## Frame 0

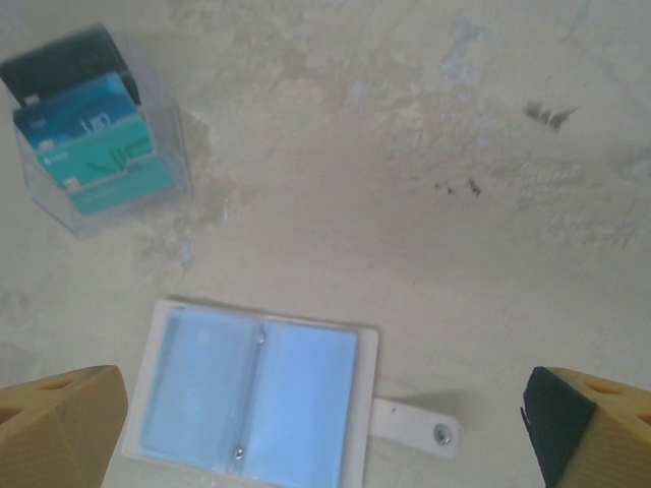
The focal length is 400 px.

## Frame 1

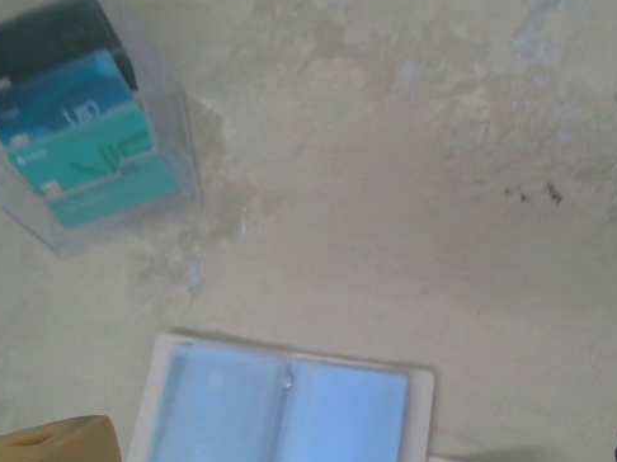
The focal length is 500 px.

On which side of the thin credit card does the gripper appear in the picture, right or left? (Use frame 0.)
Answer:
right
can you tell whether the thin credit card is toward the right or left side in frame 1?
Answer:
left
